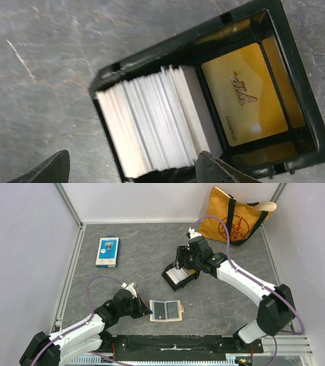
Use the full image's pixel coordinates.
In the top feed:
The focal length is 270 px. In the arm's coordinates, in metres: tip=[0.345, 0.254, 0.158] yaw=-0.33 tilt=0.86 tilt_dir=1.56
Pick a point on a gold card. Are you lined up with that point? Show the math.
Gold card: pixel (247, 96)
Going straight down, the gripper lands at: (167, 136)
Error right in the image ~ 0.066 m
Error up in the image ~ 0.035 m
Image right, in the arm's axes = (cos(yaw), sin(yaw)) = (cos(-0.33), sin(-0.33)) = (0.946, -0.324)
Image up, in the arm's axes = (-sin(yaw), cos(yaw)) = (0.324, 0.946)
Move = error right * image right + error up * image up = 0.066 * (0.946, -0.324) + 0.035 * (0.324, 0.946) = (0.074, 0.012) m
New position = tip + move = (0.345, 0.254) + (0.074, 0.012) = (0.419, 0.266) m
Length of the move = sqrt(0.074**2 + 0.012**2) = 0.075 m
Lined up (within 0.02 m)? 0.075 >= 0.02, so no
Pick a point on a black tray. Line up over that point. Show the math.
Black tray: pixel (188, 35)
Going straight down, the gripper lands at: (167, 136)
Error right in the image ~ 0.021 m
Error up in the image ~ 0.079 m
Image right, in the arm's axes = (cos(yaw), sin(yaw)) = (cos(-0.33), sin(-0.33)) = (0.946, -0.324)
Image up, in the arm's axes = (-sin(yaw), cos(yaw)) = (0.324, 0.946)
Move = error right * image right + error up * image up = 0.021 * (0.946, -0.324) + 0.079 * (0.324, 0.946) = (0.045, 0.068) m
New position = tip + move = (0.345, 0.254) + (0.045, 0.068) = (0.390, 0.322) m
Length of the move = sqrt(0.045**2 + 0.068**2) = 0.082 m
Lined up before moving (within 0.02 m)? 0.082 >= 0.02, so no
